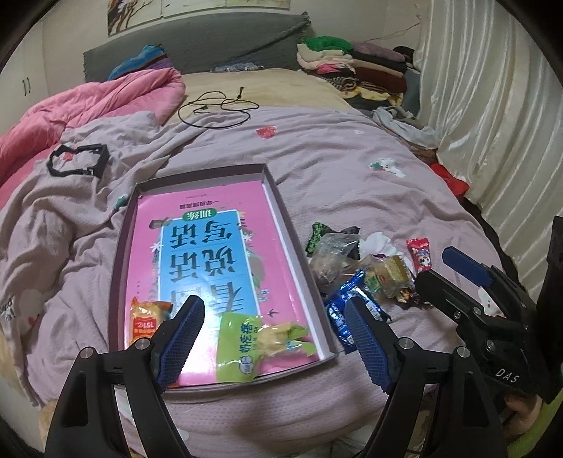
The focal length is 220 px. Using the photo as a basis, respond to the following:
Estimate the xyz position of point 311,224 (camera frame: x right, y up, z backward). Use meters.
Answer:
(0.049, 0.024, -0.307)

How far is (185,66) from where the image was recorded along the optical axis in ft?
4.28

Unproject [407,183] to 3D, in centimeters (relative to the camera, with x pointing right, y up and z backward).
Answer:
(26.9, 11.9, -37.7)

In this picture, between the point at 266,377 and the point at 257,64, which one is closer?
the point at 266,377

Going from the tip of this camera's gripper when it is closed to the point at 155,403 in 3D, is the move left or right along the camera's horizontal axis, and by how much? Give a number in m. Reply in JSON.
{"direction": "left", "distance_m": 0.037}

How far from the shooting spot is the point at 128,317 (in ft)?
0.65

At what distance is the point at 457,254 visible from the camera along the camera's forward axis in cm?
15.1

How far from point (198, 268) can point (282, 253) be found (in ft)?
0.34

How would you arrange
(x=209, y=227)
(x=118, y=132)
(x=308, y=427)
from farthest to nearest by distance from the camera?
(x=118, y=132), (x=209, y=227), (x=308, y=427)

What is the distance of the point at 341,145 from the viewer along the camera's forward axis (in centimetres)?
46.8

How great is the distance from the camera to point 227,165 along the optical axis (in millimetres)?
374

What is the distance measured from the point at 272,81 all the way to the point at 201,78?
52.5 cm

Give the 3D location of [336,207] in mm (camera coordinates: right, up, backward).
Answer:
(92, 52, -323)

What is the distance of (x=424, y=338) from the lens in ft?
0.69

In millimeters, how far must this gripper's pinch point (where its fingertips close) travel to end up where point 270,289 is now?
115

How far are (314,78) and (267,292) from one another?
167.5 centimetres

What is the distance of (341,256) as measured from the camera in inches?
8.73

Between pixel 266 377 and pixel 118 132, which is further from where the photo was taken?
pixel 118 132

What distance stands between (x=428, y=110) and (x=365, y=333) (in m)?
2.03

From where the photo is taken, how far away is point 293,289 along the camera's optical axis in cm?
24.6

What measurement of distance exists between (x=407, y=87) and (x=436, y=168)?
31.90 inches

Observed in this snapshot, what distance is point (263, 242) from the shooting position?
281 millimetres

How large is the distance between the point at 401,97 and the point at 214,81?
4.815 feet

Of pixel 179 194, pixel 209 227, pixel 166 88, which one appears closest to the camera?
pixel 209 227

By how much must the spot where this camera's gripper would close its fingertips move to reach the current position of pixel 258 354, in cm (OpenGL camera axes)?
(-1.7, -6.9, -5.0)

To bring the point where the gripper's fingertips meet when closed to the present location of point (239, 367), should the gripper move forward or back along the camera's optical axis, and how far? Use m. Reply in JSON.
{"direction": "forward", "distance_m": 0.040}

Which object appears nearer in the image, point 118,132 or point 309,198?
point 309,198
